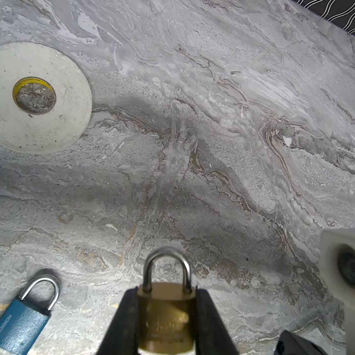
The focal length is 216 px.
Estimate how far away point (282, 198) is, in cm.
35.7
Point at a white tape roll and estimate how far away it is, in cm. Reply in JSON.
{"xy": [28, 97], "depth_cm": 23.9}
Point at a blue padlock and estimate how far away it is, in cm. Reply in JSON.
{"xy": [21, 321], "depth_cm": 19.7}
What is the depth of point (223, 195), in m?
0.315
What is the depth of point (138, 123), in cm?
28.6
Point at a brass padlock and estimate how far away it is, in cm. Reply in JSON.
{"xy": [165, 321], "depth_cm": 7.7}
